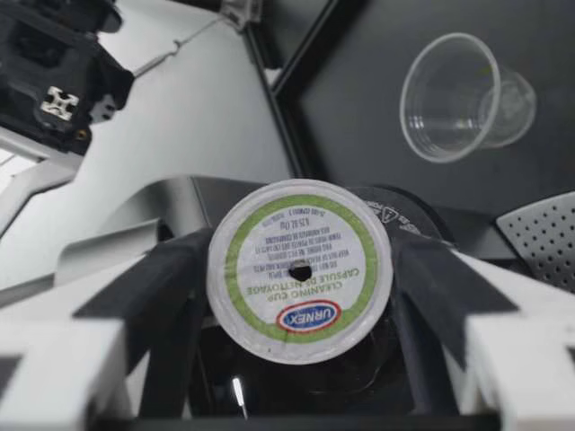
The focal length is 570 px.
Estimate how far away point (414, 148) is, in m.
0.447
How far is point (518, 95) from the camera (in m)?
0.437
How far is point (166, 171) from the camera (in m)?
0.636
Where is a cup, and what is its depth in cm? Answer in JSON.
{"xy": [465, 103], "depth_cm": 47.8}
